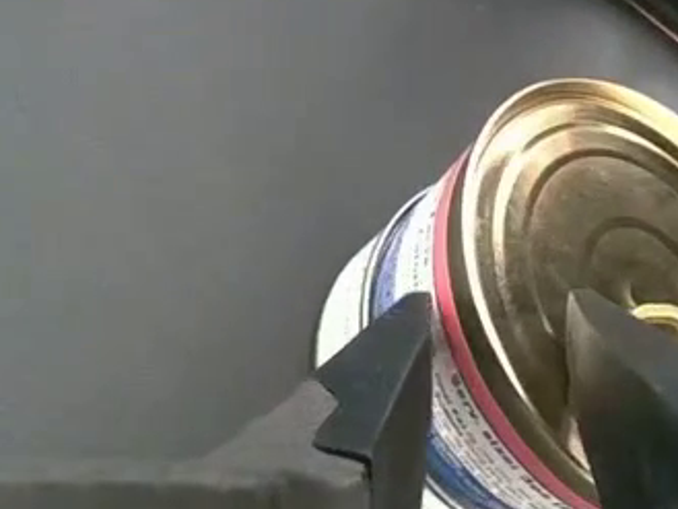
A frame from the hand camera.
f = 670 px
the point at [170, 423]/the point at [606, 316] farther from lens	point at [170, 423]
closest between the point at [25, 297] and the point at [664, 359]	point at [664, 359]
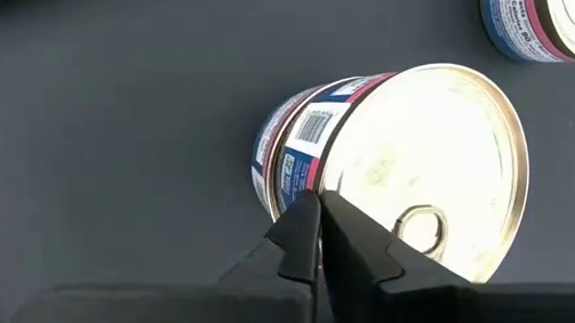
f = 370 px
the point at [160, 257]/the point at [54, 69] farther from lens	point at [160, 257]
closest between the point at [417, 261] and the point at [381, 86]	point at [417, 261]
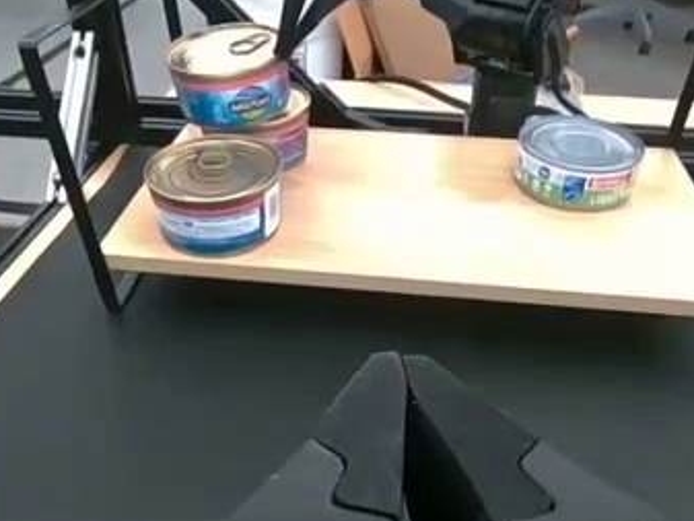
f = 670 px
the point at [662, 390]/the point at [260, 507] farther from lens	point at [662, 390]
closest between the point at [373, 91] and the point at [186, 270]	point at [186, 270]
